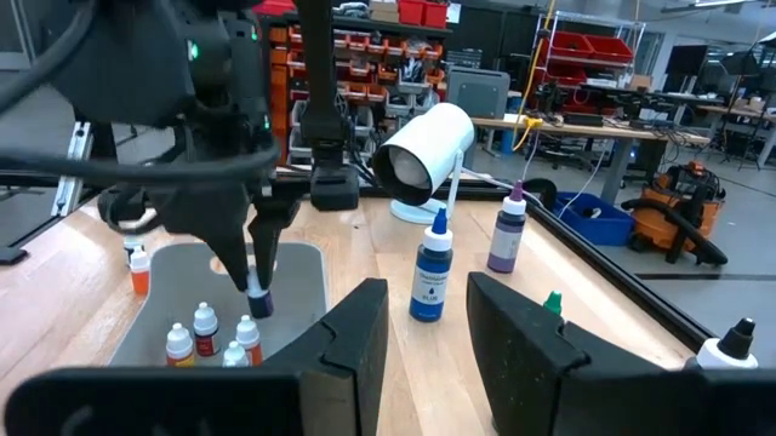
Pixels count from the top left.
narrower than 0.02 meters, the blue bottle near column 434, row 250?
No
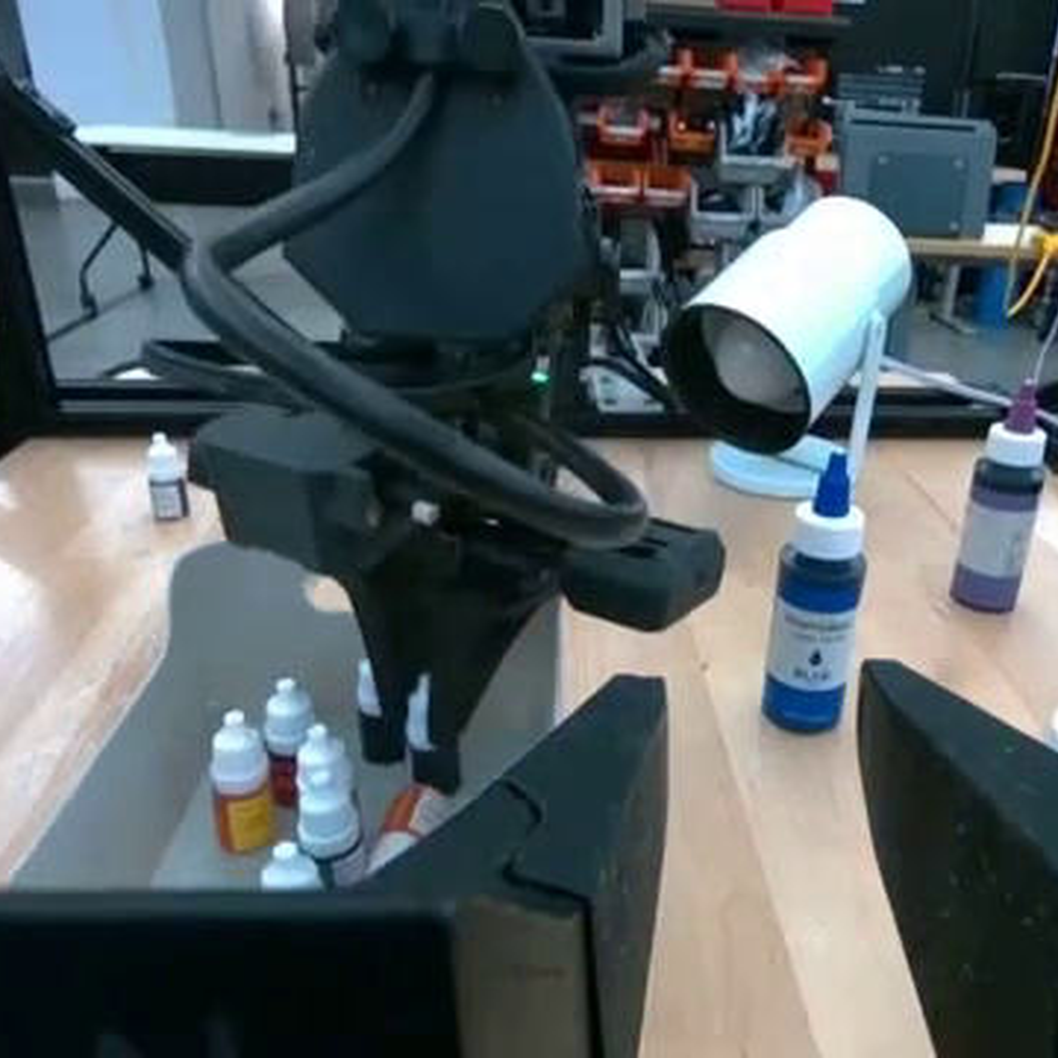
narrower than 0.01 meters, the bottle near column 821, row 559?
No
